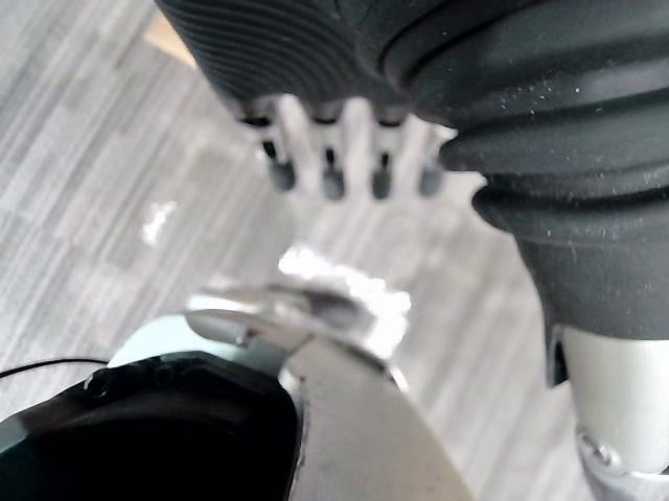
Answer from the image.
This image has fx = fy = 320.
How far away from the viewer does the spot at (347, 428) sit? 0.129 m
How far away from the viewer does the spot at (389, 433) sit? 0.137 m
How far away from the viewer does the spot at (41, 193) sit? 0.575 m
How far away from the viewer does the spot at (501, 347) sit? 0.586 m
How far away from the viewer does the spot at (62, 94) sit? 0.585 m
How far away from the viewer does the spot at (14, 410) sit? 0.572 m
